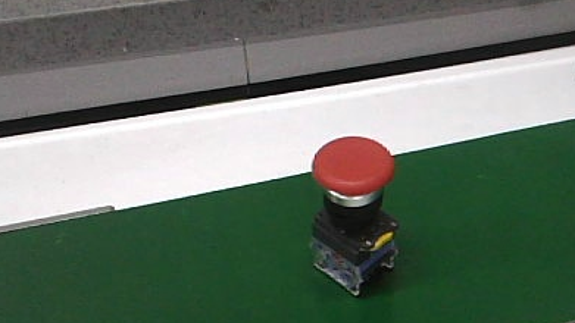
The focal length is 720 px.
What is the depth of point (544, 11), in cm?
62.8
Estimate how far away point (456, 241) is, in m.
0.405
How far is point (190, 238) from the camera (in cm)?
40.8
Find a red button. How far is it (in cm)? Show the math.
Location: (355, 166)
Edges: (313, 166), (393, 166)
Apparent size = 393 - 313 = 80 px
Real size ~ 3.6 cm
Depth = focal length * real size / apparent size = 720 * 3.6 / 80 = 32.4 cm
